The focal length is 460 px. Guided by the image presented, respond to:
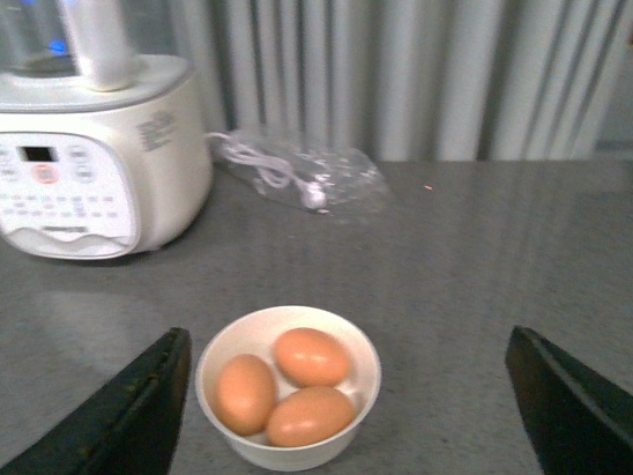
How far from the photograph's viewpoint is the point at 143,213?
43.2cm

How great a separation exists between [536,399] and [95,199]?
1.346 ft

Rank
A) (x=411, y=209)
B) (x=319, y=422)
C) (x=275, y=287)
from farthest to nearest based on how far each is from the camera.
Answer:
(x=411, y=209) > (x=275, y=287) > (x=319, y=422)

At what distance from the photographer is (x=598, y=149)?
0.73 meters

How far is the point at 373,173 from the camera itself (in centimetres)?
56.9

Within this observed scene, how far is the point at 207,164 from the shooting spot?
539 millimetres

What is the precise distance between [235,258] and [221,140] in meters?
0.23

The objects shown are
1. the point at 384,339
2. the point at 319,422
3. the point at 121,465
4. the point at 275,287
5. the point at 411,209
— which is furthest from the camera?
the point at 411,209

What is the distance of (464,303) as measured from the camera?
16.93 inches

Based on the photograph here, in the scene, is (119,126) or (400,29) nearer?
(119,126)

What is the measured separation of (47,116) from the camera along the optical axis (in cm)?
37.9

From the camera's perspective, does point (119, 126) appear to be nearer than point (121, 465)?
No

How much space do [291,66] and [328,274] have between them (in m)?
0.30

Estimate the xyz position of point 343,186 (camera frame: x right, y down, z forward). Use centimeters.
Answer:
(3.3, -6.2, 56.1)

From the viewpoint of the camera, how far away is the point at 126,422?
7.3cm

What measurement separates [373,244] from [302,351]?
0.700 feet

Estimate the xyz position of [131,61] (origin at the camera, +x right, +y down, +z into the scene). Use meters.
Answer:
(-0.163, -0.155, 0.398)

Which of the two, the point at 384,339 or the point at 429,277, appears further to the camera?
the point at 429,277

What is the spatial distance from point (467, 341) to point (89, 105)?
0.38 m

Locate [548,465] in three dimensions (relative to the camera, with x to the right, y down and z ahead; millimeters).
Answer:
(44, 43, 87)

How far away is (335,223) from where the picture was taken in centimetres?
54.5

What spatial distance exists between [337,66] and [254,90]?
118mm

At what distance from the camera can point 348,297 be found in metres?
0.44
